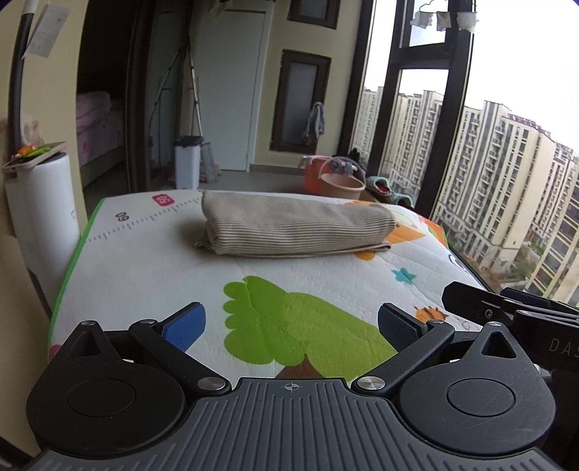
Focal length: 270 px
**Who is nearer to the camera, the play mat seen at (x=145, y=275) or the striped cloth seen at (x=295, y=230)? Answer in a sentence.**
Between the striped cloth seen at (x=295, y=230) and the play mat seen at (x=145, y=275), the nearer to the camera turns out to be the play mat.

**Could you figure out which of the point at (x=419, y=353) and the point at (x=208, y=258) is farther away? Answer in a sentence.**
In terms of distance to the camera, between the point at (x=419, y=353) and the point at (x=208, y=258) the larger belongs to the point at (x=208, y=258).

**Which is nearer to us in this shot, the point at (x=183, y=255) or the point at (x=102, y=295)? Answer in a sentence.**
Of the point at (x=183, y=255) and the point at (x=102, y=295), the camera is closer to the point at (x=102, y=295).

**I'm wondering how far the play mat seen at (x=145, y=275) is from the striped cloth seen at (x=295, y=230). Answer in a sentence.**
The estimated distance from the play mat seen at (x=145, y=275) to the striped cloth seen at (x=295, y=230) is 0.223 m.

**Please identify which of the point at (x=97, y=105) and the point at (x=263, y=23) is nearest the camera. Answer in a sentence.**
Of the point at (x=97, y=105) and the point at (x=263, y=23), the shallower in depth is the point at (x=97, y=105).

